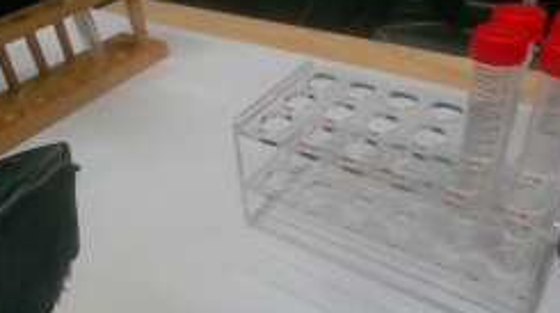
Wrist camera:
**Question:** Looking at the red cap at (497, 39), how wide is it (centimeters)? Format: JSON
**Answer:** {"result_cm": 2.1}

**Question:** Along the viewing direction, how far away is the red cap at (497, 39) (centimeters)? Format: JSON
**Answer:** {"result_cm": 18.8}

